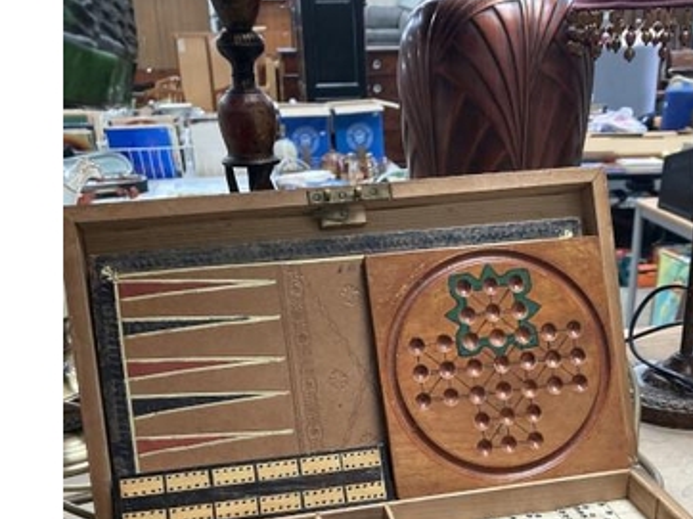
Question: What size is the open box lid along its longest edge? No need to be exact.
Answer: 0.36 m

